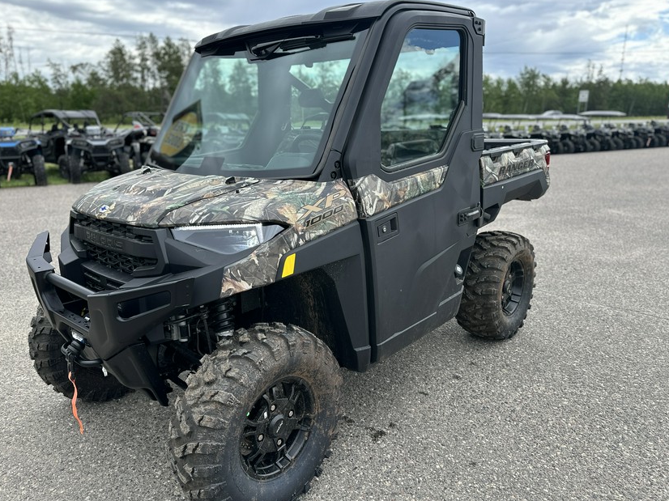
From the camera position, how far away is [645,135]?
24357 millimetres

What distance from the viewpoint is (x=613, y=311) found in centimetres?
490

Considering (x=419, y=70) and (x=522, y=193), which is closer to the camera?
(x=419, y=70)

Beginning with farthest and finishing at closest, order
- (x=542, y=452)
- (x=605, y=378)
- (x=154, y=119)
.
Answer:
(x=154, y=119) → (x=605, y=378) → (x=542, y=452)

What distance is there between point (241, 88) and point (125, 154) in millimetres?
10161

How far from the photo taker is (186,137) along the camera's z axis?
10.8 feet

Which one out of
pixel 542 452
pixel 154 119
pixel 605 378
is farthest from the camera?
pixel 154 119

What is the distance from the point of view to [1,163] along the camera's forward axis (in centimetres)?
1203

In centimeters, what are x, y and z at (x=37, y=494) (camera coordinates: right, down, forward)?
(-143, 117, 259)

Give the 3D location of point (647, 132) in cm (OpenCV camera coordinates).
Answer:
(1394, -526, 2436)

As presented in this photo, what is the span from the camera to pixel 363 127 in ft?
8.36

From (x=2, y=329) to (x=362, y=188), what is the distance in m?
3.62

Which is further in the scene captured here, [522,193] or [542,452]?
[522,193]

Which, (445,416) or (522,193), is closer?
(445,416)

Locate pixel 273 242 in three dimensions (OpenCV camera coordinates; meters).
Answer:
(-0.25, -0.03, 2.24)

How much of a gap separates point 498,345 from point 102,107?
1841 inches

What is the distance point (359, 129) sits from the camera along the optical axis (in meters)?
2.53

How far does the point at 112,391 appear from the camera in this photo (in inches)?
131

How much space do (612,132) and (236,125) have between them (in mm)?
23992

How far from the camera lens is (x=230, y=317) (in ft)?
8.18

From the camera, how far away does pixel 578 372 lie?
12.4 feet

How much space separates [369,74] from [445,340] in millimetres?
2390

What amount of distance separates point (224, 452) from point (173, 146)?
6.19 ft
